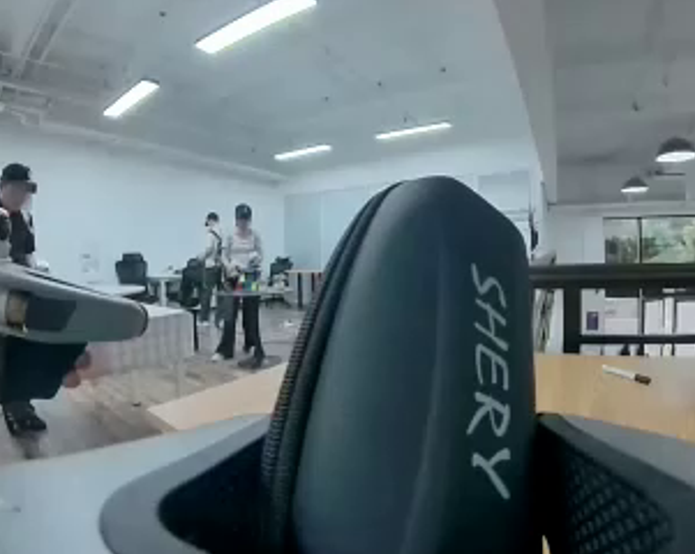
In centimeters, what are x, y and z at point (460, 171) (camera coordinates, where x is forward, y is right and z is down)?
(534.1, 184.3, -174.3)

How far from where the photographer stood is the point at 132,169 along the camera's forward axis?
5.062 metres

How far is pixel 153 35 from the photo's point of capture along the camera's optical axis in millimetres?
3263

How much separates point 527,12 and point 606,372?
152.0 cm

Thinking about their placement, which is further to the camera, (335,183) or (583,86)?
(335,183)

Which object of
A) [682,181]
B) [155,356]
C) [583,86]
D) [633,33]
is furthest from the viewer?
[682,181]

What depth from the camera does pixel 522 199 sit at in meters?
4.958

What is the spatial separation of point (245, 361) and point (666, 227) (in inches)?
277.60

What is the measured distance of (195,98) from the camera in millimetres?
4748

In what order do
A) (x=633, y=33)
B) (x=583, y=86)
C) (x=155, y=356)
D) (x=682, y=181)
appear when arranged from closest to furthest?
(x=155, y=356)
(x=633, y=33)
(x=583, y=86)
(x=682, y=181)

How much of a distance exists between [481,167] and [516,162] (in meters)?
0.579

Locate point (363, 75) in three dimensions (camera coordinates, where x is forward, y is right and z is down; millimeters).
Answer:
(4216, 141, -2701)

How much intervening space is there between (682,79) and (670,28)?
4.020ft

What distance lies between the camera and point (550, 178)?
4412 mm

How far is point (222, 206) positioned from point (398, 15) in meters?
4.563

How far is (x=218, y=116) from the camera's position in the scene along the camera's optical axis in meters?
5.390

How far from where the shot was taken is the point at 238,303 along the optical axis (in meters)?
3.857

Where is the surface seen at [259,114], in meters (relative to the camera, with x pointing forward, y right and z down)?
(5.395, -1.515, -2.637)

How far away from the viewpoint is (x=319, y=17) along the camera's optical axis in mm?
3107

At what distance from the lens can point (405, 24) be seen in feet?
10.313

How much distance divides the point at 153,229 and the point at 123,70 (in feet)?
8.032

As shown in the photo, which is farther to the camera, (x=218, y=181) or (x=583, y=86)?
(x=218, y=181)

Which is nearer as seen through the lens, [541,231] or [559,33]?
[559,33]
